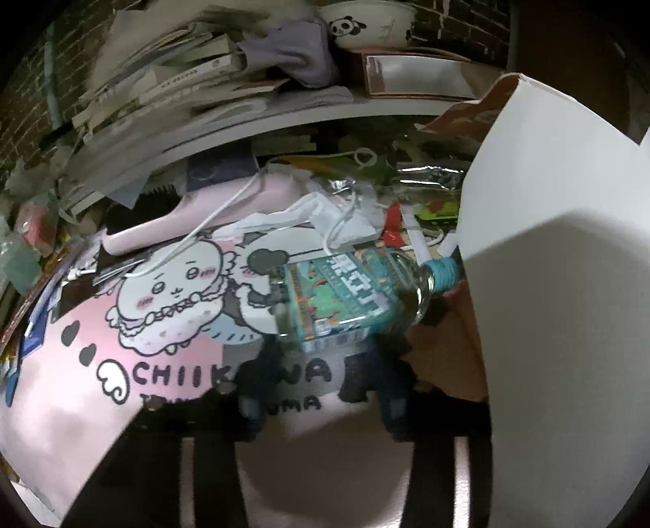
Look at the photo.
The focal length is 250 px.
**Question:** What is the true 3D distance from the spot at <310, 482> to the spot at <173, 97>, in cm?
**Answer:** 32.6

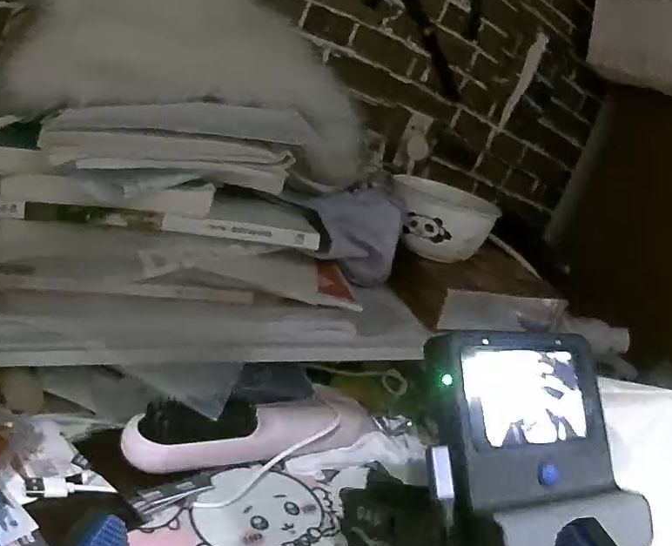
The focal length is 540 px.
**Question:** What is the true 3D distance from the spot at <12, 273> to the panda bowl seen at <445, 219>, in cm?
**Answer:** 35.9

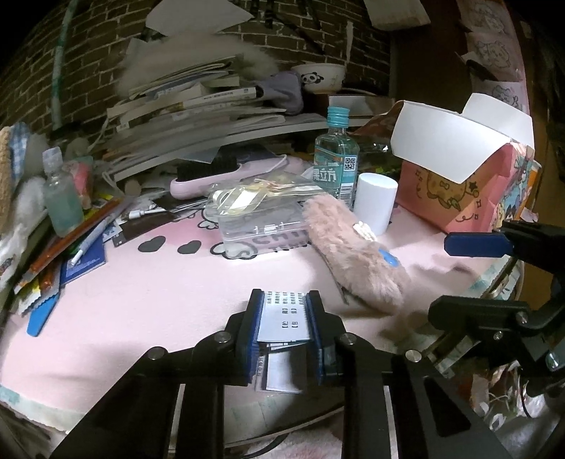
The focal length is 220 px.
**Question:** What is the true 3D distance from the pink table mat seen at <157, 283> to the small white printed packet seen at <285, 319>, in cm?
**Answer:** 10.3

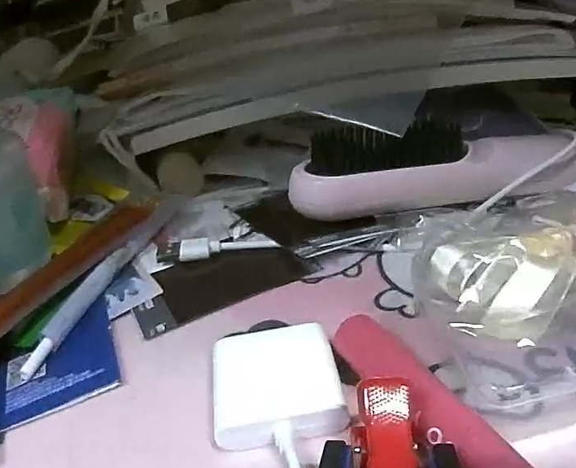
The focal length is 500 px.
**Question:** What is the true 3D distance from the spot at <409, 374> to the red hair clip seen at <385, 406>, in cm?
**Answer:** 2.2

